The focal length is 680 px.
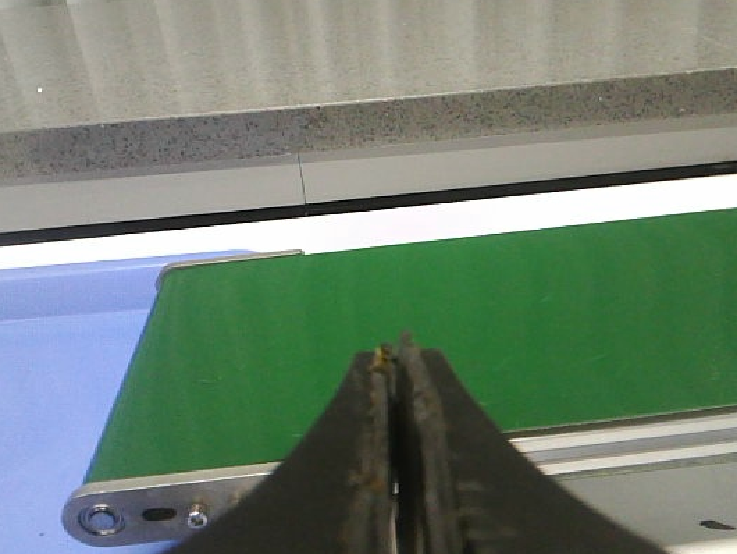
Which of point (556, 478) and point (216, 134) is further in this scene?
point (216, 134)

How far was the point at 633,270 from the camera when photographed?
1.084 feet

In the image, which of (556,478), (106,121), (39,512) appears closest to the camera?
(556,478)

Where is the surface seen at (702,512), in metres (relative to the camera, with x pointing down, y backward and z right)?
(0.100, -0.294, 0.142)

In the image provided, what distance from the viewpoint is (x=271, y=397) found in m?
0.277

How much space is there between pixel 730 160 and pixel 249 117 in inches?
15.72

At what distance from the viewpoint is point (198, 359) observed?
0.302 meters

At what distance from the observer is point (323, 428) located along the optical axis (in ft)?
0.287

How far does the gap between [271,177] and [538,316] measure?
1.000ft

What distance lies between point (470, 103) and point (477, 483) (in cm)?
48.0

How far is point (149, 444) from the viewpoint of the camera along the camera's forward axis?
26.1 centimetres

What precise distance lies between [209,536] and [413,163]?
1.650 feet

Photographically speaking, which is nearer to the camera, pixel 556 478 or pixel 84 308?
pixel 556 478

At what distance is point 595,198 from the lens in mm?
546

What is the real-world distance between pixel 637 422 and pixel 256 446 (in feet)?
0.455

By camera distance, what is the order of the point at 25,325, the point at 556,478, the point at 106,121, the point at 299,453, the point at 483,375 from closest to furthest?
the point at 299,453, the point at 556,478, the point at 483,375, the point at 25,325, the point at 106,121

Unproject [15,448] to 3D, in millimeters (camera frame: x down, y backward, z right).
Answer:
(87, -364, -179)

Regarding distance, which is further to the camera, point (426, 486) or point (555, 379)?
point (555, 379)

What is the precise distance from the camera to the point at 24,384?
406 mm

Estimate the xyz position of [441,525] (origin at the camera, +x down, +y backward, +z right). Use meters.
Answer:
(0.023, -0.066, 0.007)

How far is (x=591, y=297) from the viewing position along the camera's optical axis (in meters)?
0.316

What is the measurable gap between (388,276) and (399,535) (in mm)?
221

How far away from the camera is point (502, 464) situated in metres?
0.077
